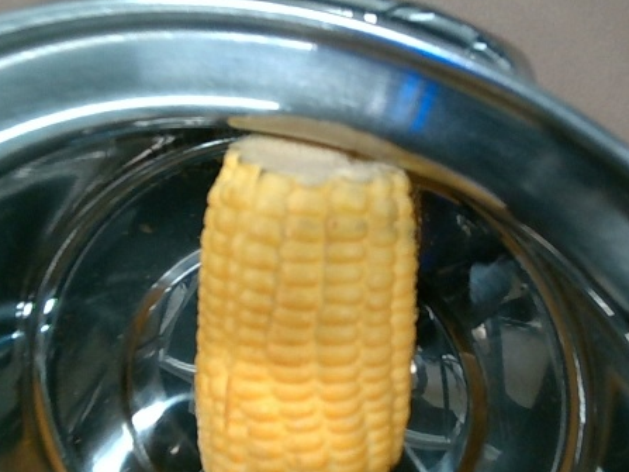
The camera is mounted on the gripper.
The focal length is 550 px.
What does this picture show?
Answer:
A piece of yellow corn on the cob sits inside a shiny, silver-colored round container.
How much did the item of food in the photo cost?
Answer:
Can't tell from the photo
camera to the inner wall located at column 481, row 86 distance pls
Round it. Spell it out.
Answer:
Four inches.
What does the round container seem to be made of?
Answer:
Shiny metal, perhaps stainless steel
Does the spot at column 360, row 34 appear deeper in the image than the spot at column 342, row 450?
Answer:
No.
